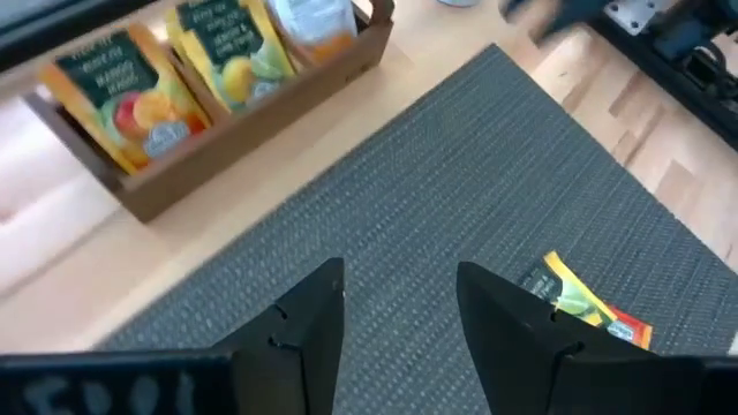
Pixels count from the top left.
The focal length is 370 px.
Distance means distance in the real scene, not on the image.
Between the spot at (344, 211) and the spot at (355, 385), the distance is 12 cm.
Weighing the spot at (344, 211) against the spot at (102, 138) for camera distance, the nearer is the spot at (102, 138).
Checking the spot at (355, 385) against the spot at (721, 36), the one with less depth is the spot at (355, 385).
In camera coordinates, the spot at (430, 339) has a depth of 27 cm.
